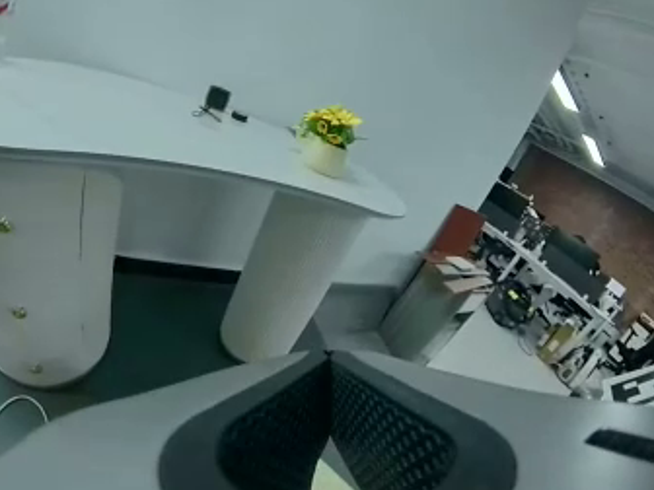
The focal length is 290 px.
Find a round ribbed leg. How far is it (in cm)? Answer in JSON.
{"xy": [302, 242], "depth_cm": 76.5}
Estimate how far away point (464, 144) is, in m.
1.476
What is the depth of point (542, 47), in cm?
136.3
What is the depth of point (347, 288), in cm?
165.6
